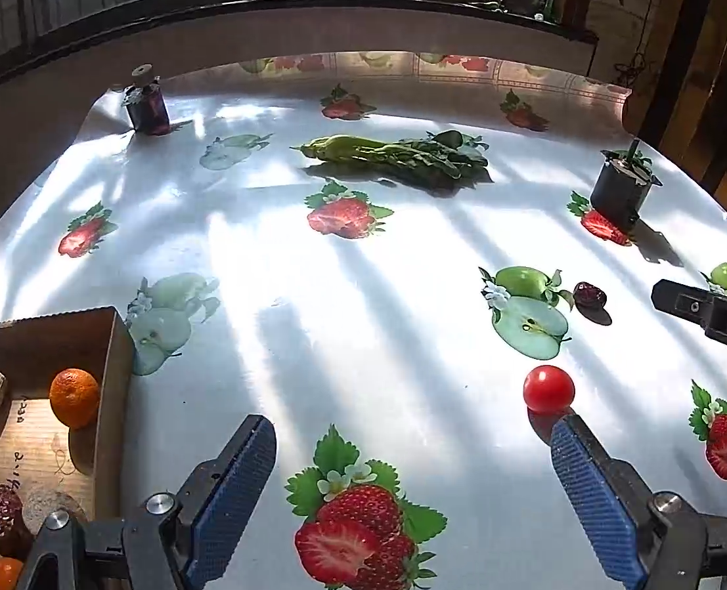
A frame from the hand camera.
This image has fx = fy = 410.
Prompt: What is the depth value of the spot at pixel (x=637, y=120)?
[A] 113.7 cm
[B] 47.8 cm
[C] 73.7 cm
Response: A

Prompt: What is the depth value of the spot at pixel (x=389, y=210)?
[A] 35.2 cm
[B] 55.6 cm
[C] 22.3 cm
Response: A

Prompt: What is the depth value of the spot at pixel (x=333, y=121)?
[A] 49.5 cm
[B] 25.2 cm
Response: A

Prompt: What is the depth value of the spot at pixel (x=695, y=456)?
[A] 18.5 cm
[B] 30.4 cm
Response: A

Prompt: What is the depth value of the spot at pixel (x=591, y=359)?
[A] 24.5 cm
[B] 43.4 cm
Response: A

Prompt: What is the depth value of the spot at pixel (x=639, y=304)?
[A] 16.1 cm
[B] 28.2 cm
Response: B

